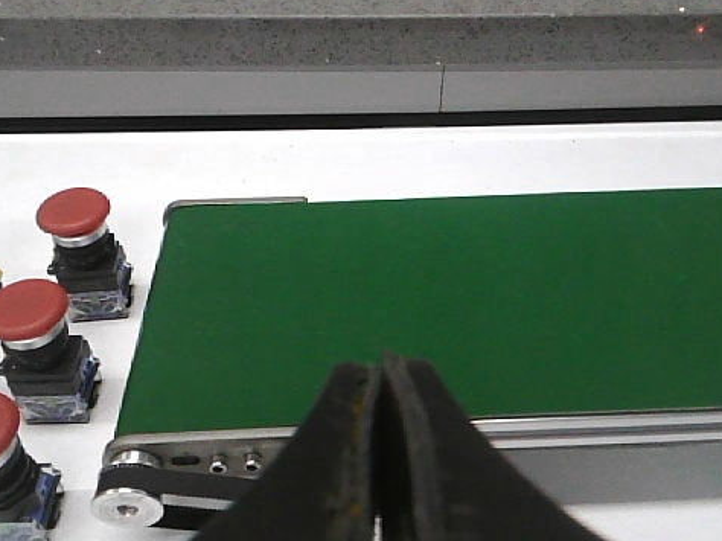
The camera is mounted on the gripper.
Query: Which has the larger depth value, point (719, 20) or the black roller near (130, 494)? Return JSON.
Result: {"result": "point (719, 20)"}
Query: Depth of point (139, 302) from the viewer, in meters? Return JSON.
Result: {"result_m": 0.461}
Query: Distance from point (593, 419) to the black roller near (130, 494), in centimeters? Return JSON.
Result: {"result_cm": 18.8}
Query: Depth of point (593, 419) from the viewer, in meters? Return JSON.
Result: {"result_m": 0.315}
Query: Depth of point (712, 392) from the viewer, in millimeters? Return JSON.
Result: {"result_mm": 321}
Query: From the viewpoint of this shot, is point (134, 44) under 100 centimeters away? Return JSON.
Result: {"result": true}
